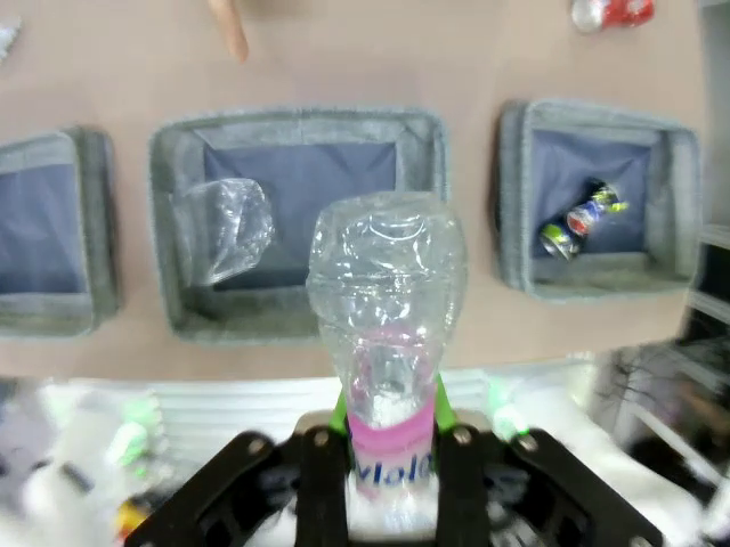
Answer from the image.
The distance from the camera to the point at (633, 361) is 66.0 inches.
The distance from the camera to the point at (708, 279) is 51.0 inches.
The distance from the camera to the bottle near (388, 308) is 3.8 inches.
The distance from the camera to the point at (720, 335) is 48.9 inches.
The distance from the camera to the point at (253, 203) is 15.5 inches.
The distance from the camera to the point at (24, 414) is 53.7 inches.
